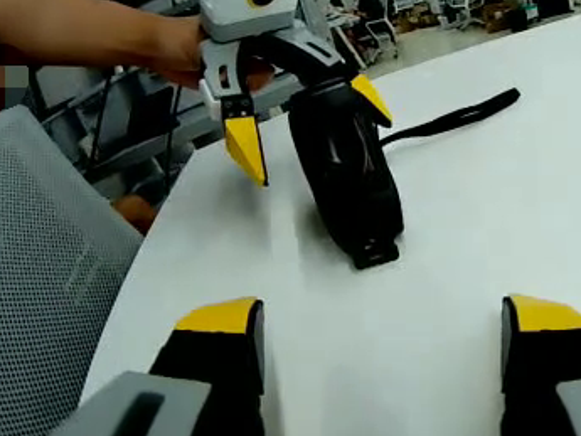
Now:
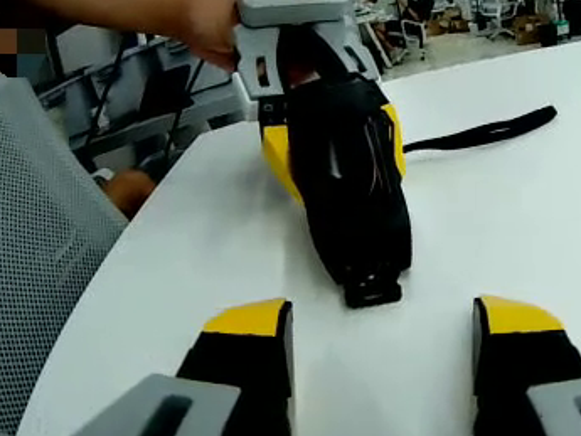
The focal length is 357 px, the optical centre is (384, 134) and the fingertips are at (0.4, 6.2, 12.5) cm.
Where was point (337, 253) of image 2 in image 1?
[339, 233]
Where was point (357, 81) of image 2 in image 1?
[343, 85]
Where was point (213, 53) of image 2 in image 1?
[183, 73]
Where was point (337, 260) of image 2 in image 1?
[339, 240]
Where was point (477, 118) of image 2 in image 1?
[449, 107]
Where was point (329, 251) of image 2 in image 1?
[333, 235]
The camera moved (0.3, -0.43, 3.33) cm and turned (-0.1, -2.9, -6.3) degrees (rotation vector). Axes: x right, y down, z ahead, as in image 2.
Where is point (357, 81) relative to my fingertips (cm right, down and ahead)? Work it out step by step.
Match in image 1: (343, 85)
Lens distortion: too large to triangulate
Depth ≈ 16.4 cm
Right of the camera = (x − centre x) × depth / focal length = (357 − 384) × 16.4 / 357 = -1.2 cm
Down from the camera = (y − centre y) × depth / focal length = (81 − 134) × 16.4 / 357 = -2.4 cm
Offset = (right, down, depth) − fingertips = (-1.2, -2.4, 16.4) − (0.4, 6.2, 12.5) = (-1.6, -8.6, 3.9) cm
Between the fingers? no
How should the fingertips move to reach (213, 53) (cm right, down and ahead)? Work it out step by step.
Match in image 1: (183, 73)
Lens distortion: too large to triangulate
Depth ≈ 26.2 cm
Right of the camera ≈ -14.0 cm
Down from the camera ≈ -6.6 cm
Offset = (right, down, depth) − fingertips = (-14.0, -6.6, 26.2) − (0.4, 6.2, 12.5) = (-14.4, -12.8, 13.7) cm
Between the fingers? no
